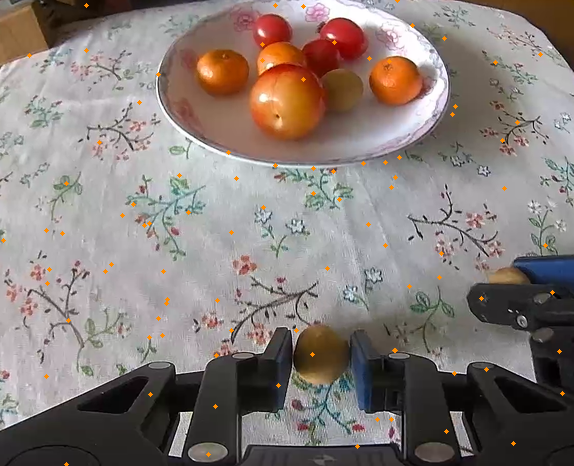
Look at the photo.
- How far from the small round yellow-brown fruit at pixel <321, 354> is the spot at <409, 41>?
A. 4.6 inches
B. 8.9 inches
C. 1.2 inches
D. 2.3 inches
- B
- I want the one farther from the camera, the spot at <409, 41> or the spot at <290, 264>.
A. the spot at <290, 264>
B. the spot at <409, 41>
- B
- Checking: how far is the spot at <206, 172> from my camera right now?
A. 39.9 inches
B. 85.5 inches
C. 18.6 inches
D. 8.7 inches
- D
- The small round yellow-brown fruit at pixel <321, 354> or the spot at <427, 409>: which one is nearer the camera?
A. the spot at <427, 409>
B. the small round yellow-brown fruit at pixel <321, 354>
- A
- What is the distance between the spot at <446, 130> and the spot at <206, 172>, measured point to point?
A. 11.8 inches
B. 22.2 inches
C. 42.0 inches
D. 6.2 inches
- D
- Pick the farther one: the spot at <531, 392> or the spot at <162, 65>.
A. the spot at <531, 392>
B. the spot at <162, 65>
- B
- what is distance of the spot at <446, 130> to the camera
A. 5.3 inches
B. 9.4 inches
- B
